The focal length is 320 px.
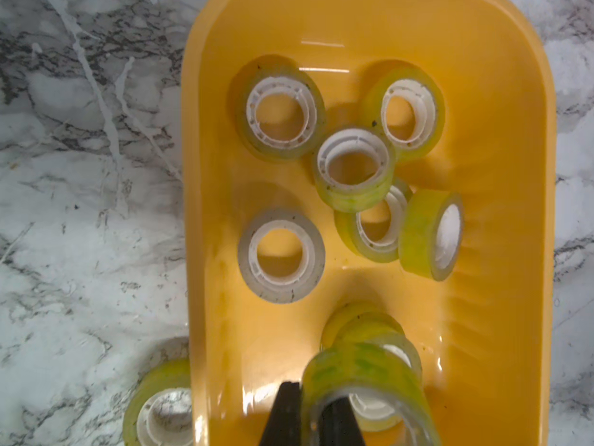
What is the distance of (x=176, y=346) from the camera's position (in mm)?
174

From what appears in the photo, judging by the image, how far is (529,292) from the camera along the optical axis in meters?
0.148

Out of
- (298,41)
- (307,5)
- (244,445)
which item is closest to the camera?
(307,5)

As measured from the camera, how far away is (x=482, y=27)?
0.136 m

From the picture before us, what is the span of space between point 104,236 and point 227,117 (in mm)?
83

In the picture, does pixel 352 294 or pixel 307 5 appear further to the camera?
pixel 352 294

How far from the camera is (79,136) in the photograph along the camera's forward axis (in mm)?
156

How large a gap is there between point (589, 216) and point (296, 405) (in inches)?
10.40

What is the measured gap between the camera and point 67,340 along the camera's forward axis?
163 mm

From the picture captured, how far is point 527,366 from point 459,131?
0.117 meters

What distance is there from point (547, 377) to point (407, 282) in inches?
3.01

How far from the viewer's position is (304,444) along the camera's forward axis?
80 millimetres

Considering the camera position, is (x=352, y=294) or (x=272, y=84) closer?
(x=272, y=84)

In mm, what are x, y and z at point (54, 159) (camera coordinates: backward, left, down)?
(-155, 115, -28)

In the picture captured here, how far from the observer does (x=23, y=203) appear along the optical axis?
0.503 ft

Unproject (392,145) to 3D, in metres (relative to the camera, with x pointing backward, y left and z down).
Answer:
(-0.168, -0.051, -0.038)

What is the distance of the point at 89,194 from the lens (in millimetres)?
159
